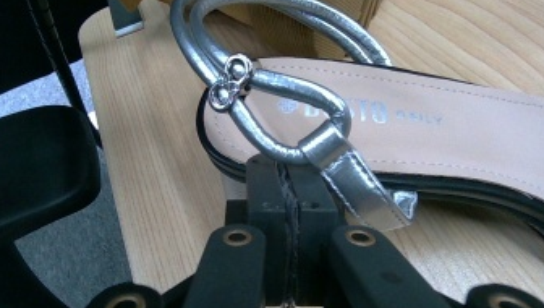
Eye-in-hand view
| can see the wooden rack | nope |
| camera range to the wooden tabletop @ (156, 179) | 17 centimeters |
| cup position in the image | not in the image |
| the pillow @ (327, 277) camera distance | not in view |
